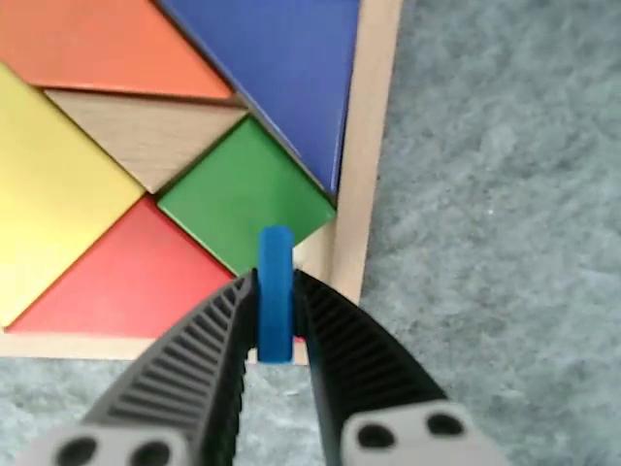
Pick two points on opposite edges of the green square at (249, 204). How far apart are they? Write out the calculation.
Real size: about 3.5 cm
Endpoints: (205, 247), (294, 162)
Size in the image = sqrt((294 - 205)^2 + (247 - 162)^2) = 123 px
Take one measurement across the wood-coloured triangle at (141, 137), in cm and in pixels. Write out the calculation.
Real size: about 2.1 cm
Endpoints: (138, 179), (145, 97)
Size in the image = sqrt((145 - 138)^2 + (179 - 97)^2) = 82 px
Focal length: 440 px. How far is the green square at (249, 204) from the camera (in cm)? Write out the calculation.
Distance from the camera = focal length * real size / size in the image = 440 * 3.5 / 123 = 12.5 cm
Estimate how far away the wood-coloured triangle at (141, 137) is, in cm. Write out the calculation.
Distance from the camera = focal length * real size / size in the image = 440 * 2.1 / 82 = 11.3 cm
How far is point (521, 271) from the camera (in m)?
0.144
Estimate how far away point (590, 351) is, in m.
0.163
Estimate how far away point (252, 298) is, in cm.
11.3
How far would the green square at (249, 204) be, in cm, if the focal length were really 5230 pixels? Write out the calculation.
Distance from the camera = focal length * real size / size in the image = 5230 * 3.5 / 123 = 148.8 cm
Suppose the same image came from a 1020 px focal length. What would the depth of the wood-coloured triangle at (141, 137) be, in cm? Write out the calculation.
Distance from the camera = focal length * real size / size in the image = 1020 * 2.1 / 82 = 26.1 cm
